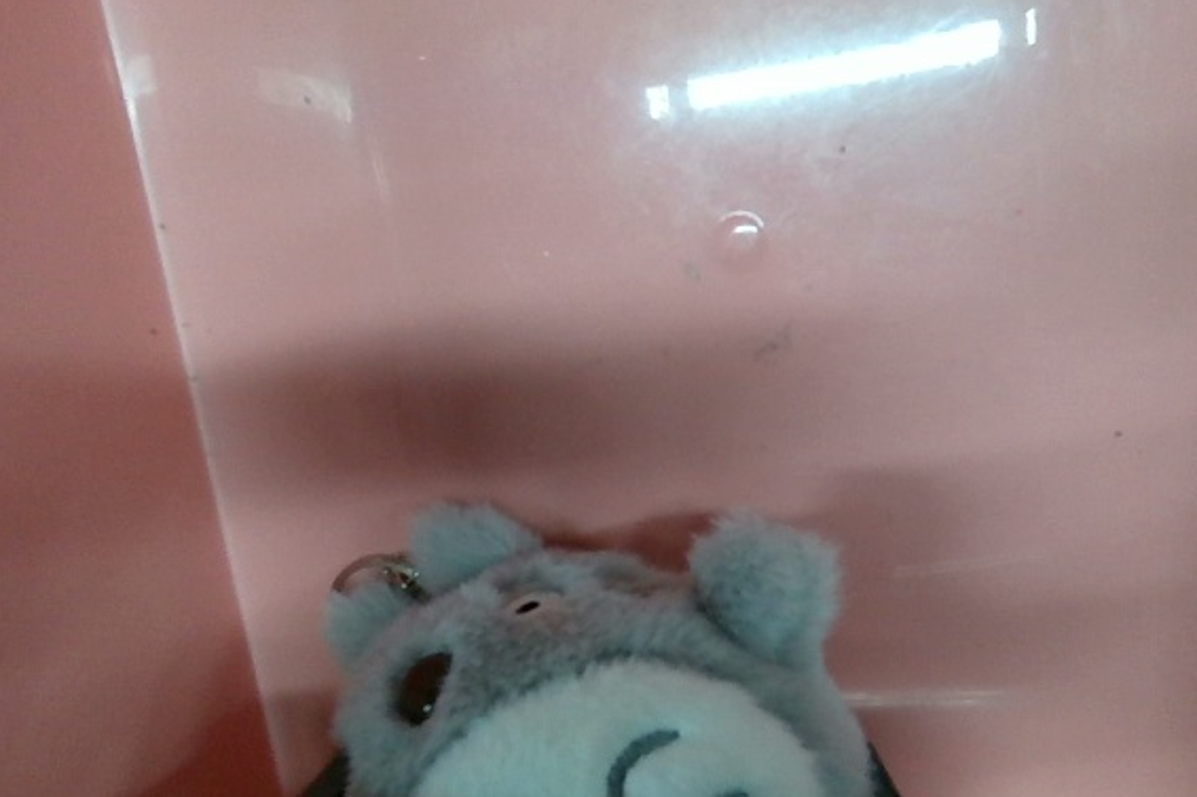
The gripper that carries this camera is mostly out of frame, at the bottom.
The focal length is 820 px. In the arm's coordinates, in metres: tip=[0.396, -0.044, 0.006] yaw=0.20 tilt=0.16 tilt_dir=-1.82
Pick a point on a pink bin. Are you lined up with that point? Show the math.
Pink bin: at (995, 485)
Going straight down, the gripper lands at: (613, 731)
Gap right in the picture ~ 0.075 m
Gap up in the picture ~ 0.056 m
Picture right, in the arm's axes = (cos(yaw), sin(yaw)) = (cos(0.20), sin(0.20)) = (0.980, 0.199)
Picture up, in the arm's axes = (-sin(yaw), cos(yaw)) = (-0.199, 0.980)
Move = gap right * picture right + gap up * picture up = 0.075 * (0.980, 0.199) + 0.056 * (-0.199, 0.980) = (0.062, 0.070) m
Goal = tip + move = (0.396, -0.044) + (0.062, 0.070) = (0.458, 0.026) m
Length of the move = sqrt(0.062**2 + 0.070**2) = 0.094 m
Lined up (within 0.02 m)? 0.094 >= 0.02, so no
